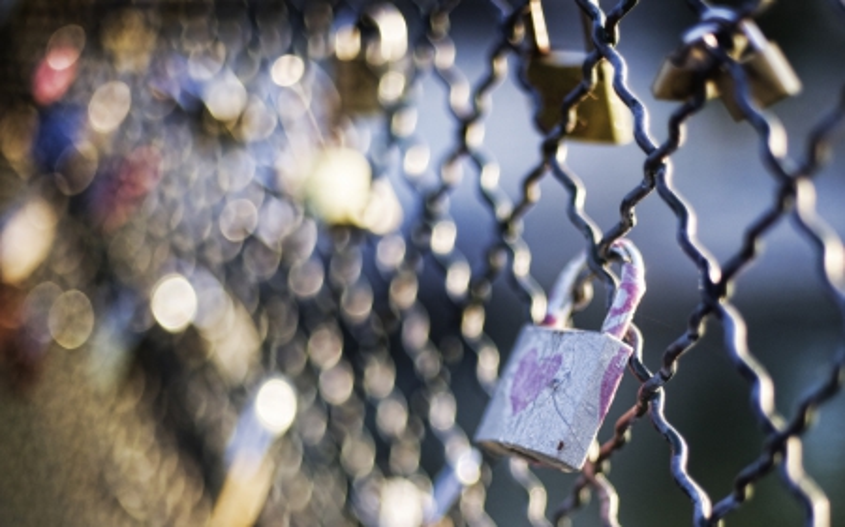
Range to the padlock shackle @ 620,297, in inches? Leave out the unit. 14.8
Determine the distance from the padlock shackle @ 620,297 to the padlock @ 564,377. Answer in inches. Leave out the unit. 1.2
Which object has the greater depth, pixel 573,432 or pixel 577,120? pixel 577,120
